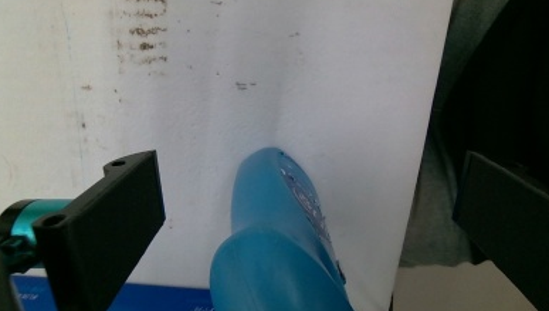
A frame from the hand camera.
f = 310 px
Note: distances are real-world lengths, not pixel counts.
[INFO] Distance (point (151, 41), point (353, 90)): 6.6 inches.
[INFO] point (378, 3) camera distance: 9.4 inches.
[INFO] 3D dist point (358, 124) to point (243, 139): 3.9 inches.
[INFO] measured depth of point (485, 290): 40.3 inches.
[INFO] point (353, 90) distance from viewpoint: 10.1 inches.
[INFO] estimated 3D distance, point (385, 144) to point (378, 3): 4.5 inches.
